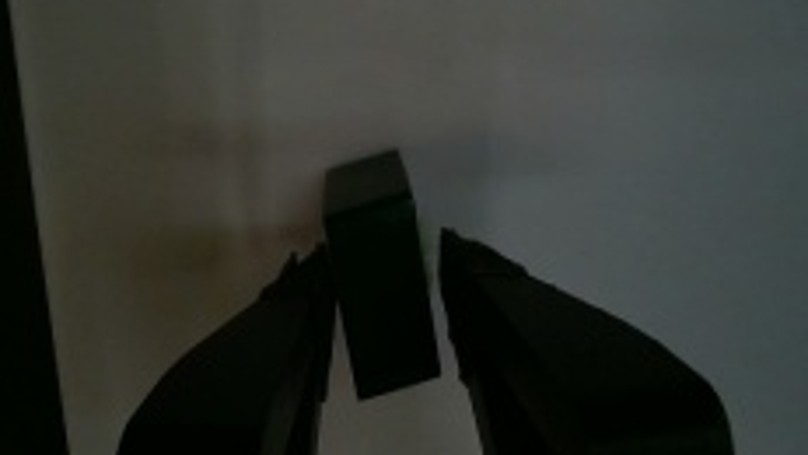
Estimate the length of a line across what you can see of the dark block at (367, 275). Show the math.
Real span ≈ 2.1 cm
Opposite edges: (332, 282), (425, 266)
Apparent span = √((425 − 332)² + (282 − 266)²) = 94 px
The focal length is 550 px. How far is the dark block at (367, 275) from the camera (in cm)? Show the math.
Depth = focal length × real span / apparent span = 550 × 2.1 / 94 = 12.3 cm
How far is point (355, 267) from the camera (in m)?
0.12
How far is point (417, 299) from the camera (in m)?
0.12
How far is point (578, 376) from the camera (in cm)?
7.9
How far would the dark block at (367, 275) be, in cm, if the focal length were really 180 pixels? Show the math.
Depth = focal length × real span / apparent span = 180 × 2.1 / 94 = 4.0 cm
